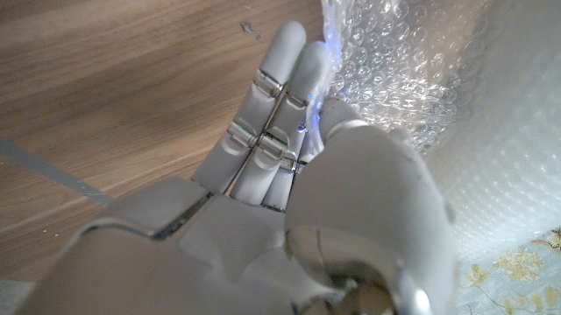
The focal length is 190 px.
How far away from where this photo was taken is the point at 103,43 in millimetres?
170

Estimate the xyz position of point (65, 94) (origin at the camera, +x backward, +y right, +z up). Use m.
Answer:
(-0.184, -0.207, 0.061)

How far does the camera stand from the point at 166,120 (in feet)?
0.783

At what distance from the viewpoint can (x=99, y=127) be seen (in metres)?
0.215

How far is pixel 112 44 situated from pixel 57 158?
14.8cm

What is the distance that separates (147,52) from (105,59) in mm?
35

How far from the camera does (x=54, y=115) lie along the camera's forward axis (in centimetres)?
19.2

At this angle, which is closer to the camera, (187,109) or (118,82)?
(118,82)

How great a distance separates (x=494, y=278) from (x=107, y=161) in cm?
74.5

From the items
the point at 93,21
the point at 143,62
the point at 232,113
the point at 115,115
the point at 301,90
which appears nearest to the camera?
the point at 301,90

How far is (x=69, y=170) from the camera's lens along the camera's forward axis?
23.6cm

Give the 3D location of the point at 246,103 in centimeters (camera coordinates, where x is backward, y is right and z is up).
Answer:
(-9.6, -1.9, 2.8)

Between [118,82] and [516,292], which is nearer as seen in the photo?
[118,82]

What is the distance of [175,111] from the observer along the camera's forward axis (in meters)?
0.236

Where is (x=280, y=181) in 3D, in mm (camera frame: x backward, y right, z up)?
(-115, -3, -9)

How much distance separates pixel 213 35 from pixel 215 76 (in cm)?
4.0

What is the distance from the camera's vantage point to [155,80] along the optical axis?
0.204 m

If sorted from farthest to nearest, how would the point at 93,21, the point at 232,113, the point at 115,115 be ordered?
the point at 232,113 → the point at 115,115 → the point at 93,21

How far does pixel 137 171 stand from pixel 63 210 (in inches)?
4.51

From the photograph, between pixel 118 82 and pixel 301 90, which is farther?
pixel 118 82

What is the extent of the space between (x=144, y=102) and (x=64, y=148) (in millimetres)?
101

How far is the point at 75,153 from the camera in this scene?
0.225 metres

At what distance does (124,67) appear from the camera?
18.7cm
